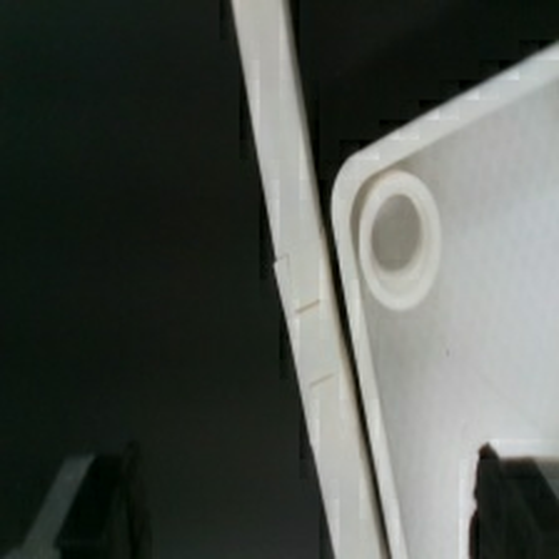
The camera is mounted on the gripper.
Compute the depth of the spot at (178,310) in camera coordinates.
21.5 centimetres
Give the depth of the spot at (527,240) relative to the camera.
18.2 centimetres
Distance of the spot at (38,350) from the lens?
23.1 centimetres
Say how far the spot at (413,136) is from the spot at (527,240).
6.7 centimetres
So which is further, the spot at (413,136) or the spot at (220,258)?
The spot at (220,258)
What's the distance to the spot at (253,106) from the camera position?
17.3 centimetres
